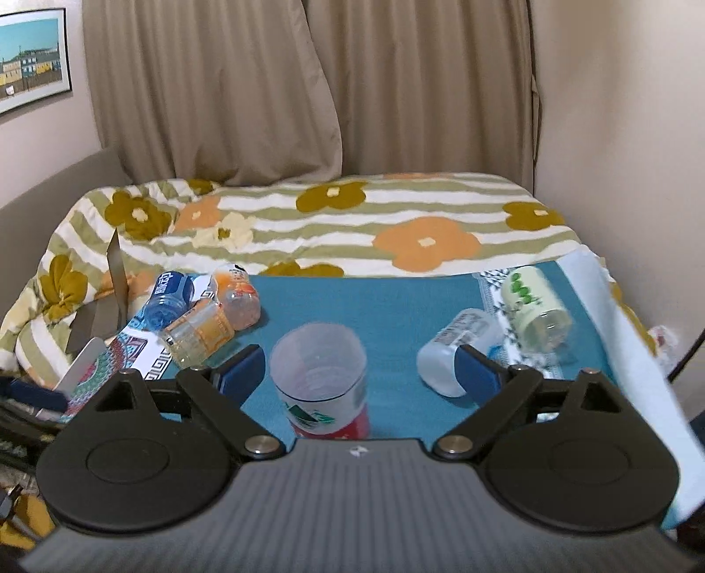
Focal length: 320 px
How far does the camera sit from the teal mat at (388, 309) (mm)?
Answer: 418 mm
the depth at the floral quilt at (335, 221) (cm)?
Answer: 104.9 cm
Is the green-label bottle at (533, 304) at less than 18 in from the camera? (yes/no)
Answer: yes
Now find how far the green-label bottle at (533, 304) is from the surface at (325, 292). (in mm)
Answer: 274 mm
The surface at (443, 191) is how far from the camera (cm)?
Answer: 115.1 cm
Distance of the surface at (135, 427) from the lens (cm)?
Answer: 5.2 cm
